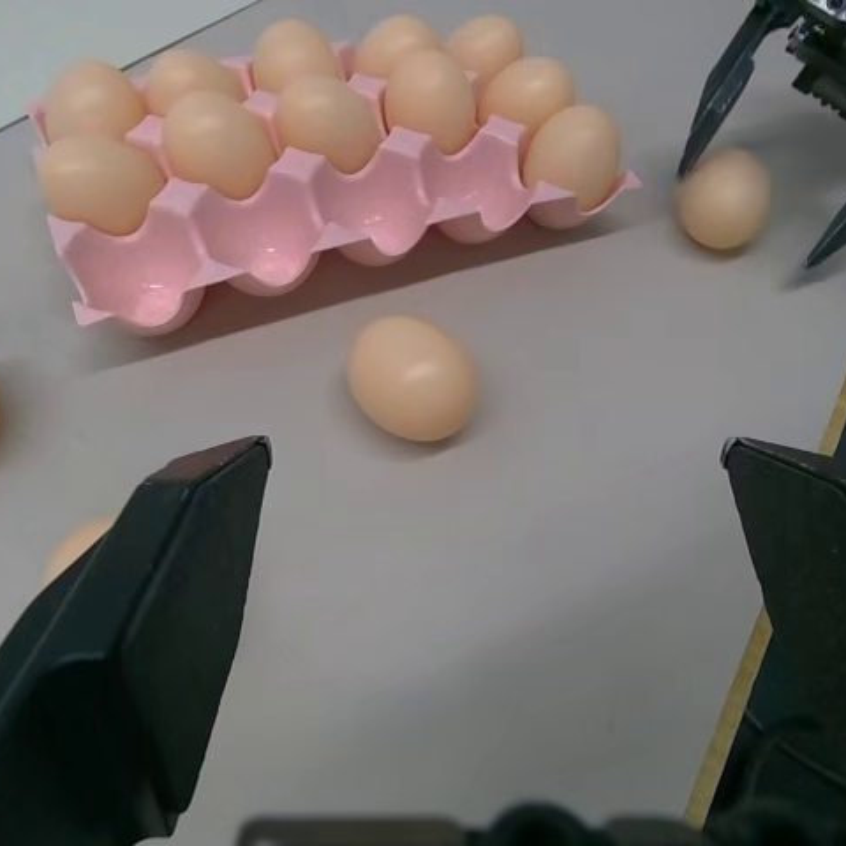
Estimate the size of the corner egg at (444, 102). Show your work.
Actual span ≈ 3.8 cm
Edges: (391, 79), (474, 116)
Span in the image = √((474 - 391)² + (116 - 79)²) = 91 px
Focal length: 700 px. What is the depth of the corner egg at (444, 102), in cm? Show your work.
Depth = focal length × actual span / span in the image = 700 × 3.8 / 91 = 29.2 cm
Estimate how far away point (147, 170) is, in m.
0.253
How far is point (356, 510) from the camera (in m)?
0.218
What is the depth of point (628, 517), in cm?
22.4
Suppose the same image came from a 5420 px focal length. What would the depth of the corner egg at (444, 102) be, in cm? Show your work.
Depth = focal length × actual span / span in the image = 5420 × 3.8 / 91 = 226.3 cm
